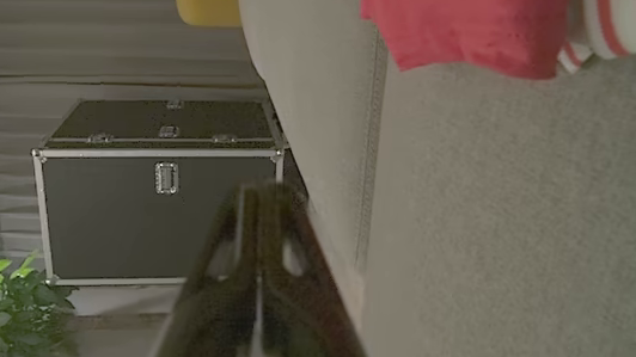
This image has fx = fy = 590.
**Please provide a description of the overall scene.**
A dark case with silver metal edges and latches stands in the background, with green leaves near its lower left. A large grey upholstered surface fills the right side, with red fabric and a white item with red stripes at its top. Part of a dark gripper extends upward from the bottom of the frame, and a yellow object is partly visible at the top.

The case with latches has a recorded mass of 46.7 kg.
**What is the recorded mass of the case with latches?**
The recorded mass of the case is 46.7 kg.

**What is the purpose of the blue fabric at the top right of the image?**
The fabric at the top right is red rather than blue, and its purpose is not evident.

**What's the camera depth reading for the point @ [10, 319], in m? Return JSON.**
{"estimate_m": 3.17}

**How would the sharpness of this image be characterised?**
Rather soft and slightly blurred.

